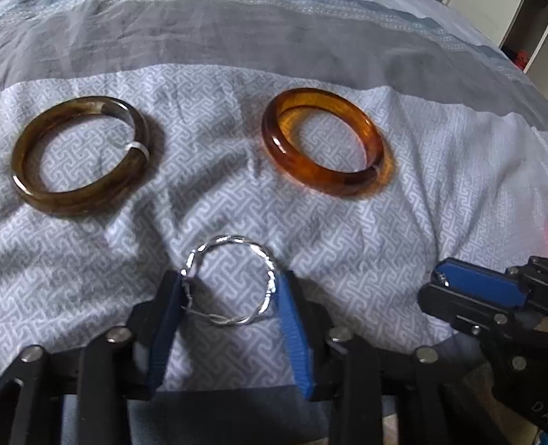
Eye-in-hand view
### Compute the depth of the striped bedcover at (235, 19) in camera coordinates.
223 mm

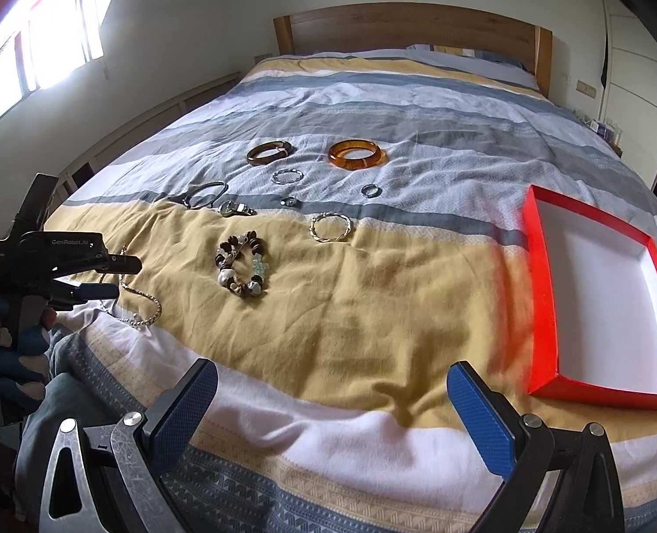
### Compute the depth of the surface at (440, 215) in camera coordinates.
248 mm

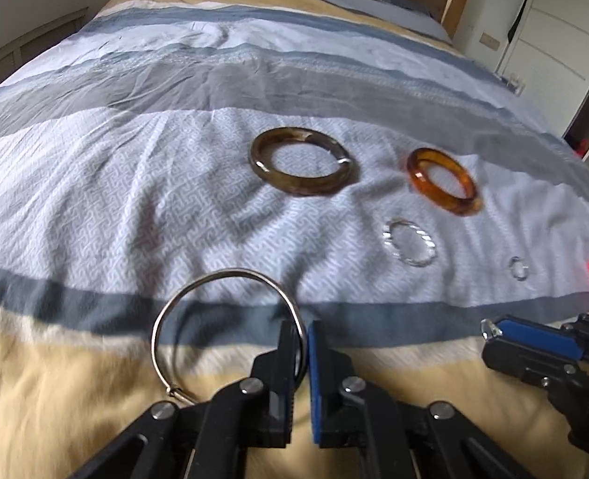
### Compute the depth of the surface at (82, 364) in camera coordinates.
88 mm

